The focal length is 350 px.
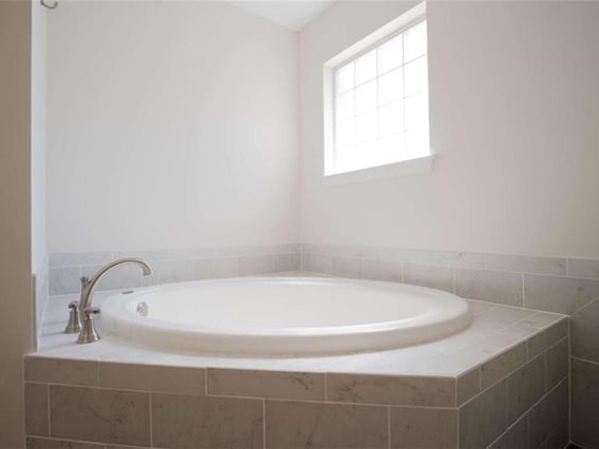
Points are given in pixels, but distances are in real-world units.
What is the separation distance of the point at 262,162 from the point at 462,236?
63.7 inches

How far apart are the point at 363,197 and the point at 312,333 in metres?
1.50

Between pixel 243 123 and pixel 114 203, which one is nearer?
pixel 114 203

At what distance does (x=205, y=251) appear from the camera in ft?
8.30

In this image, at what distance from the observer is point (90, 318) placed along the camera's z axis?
4.03ft

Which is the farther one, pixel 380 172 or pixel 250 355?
pixel 380 172

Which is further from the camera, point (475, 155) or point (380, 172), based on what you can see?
point (380, 172)

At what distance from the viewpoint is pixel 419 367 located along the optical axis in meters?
0.95

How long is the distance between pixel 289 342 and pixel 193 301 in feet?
3.98

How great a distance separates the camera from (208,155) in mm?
2559

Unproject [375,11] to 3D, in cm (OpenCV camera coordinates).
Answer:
(50, -141, 233)

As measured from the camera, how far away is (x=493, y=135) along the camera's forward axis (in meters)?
1.70

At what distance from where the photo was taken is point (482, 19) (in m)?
1.73

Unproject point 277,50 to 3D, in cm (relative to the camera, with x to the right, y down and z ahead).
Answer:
(-18, -144, 293)

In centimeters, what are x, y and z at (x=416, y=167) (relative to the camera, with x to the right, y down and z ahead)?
(68, -33, 206)

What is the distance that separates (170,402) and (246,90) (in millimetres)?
2343

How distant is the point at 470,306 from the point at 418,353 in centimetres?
75

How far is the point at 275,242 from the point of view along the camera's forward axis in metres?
2.88

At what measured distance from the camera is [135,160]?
2.28 metres

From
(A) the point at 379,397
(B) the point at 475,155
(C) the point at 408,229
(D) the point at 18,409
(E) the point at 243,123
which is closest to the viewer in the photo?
(A) the point at 379,397

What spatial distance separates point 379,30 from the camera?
232 centimetres

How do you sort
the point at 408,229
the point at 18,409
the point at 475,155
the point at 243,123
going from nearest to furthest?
the point at 18,409 < the point at 475,155 < the point at 408,229 < the point at 243,123

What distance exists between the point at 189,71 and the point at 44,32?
81 centimetres
